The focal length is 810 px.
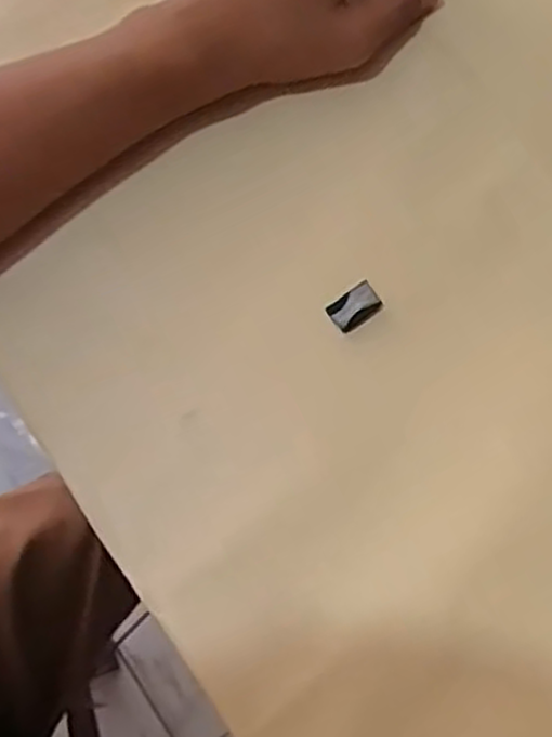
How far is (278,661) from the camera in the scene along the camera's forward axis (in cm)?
30.6

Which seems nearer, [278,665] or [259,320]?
[278,665]

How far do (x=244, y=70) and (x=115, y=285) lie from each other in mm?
113

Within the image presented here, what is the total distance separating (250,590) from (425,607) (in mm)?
66

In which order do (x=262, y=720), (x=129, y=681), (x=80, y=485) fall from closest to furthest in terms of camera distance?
(x=262, y=720) < (x=80, y=485) < (x=129, y=681)

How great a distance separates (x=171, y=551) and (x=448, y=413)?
0.121 m

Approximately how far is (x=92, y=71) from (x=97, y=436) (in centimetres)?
15.2

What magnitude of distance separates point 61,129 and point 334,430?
0.558 ft

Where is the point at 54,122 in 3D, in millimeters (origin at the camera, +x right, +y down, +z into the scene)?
(-91, -102, 340)

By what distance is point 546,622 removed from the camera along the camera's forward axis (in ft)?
0.994

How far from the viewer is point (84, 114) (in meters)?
0.346

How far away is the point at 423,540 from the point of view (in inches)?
12.35

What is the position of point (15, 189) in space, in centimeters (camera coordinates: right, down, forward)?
(-10.9, -7.6, 35.0)

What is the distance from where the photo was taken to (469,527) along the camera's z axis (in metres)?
0.313

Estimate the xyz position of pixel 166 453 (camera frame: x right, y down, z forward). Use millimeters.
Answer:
(-44, 34, 338)

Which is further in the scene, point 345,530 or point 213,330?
point 213,330

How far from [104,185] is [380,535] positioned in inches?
7.75

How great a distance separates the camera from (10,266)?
36.9 cm

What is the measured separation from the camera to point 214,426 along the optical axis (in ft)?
1.111

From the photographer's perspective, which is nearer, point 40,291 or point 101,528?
point 101,528

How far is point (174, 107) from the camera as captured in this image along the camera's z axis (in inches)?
14.42

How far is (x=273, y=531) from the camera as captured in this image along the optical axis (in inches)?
12.65

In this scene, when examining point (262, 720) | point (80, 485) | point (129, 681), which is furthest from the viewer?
point (129, 681)
